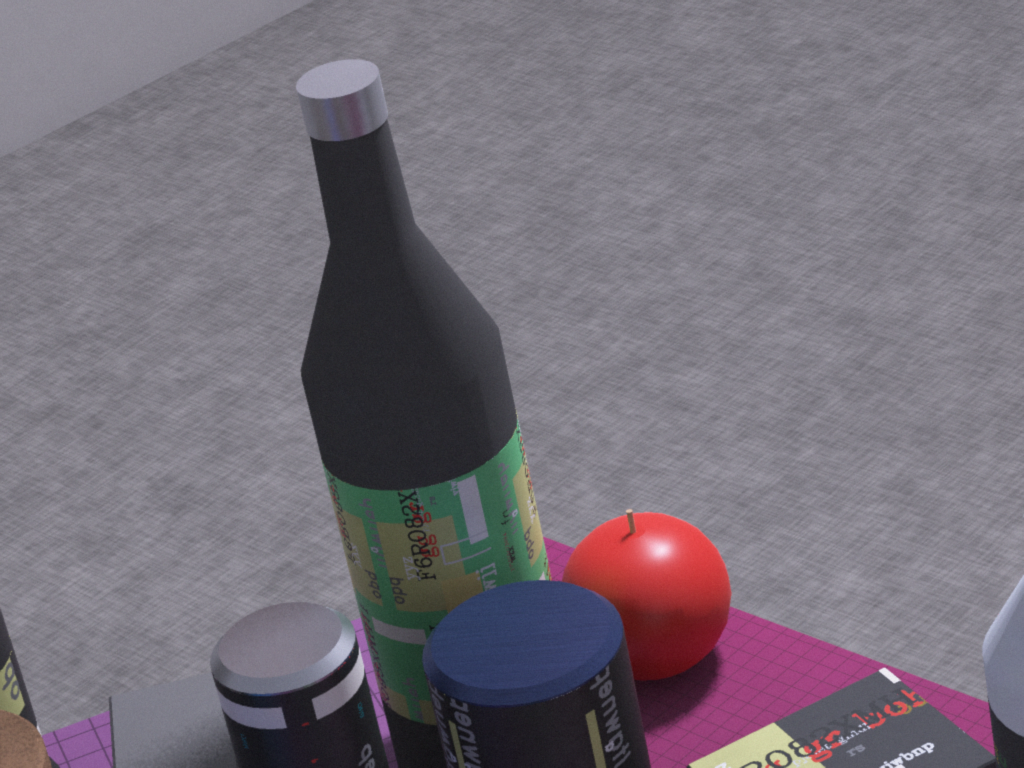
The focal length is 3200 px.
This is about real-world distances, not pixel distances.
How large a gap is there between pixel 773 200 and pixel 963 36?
406mm

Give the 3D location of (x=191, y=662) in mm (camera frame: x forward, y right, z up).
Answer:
(2909, -291, -253)

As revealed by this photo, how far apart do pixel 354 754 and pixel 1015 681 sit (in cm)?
24.1

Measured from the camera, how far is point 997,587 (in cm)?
278.7

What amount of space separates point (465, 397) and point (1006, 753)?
237 millimetres

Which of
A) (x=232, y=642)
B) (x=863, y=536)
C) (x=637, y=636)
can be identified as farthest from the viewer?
(x=863, y=536)

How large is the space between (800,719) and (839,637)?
1.56 meters

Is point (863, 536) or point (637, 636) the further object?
point (863, 536)

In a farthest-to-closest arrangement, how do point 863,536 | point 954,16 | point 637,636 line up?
point 954,16 > point 863,536 > point 637,636

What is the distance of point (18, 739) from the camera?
3.651ft

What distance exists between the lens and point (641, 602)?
126.9 cm

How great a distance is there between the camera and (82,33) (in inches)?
154.34

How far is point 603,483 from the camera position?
3.04 metres

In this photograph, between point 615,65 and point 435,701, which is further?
point 615,65

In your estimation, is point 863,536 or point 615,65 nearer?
point 863,536

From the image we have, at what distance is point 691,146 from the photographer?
141.66 inches

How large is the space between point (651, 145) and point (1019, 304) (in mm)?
588

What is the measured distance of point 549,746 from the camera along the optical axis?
3.744 ft

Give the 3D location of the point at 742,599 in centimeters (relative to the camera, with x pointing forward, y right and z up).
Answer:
(284.0, 20.4, -19.1)

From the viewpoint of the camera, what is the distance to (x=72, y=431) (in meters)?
3.30

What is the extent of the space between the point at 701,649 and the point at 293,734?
0.22 metres

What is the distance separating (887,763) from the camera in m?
1.19

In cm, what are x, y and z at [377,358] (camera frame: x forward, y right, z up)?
(116.1, -4.9, 0.9)
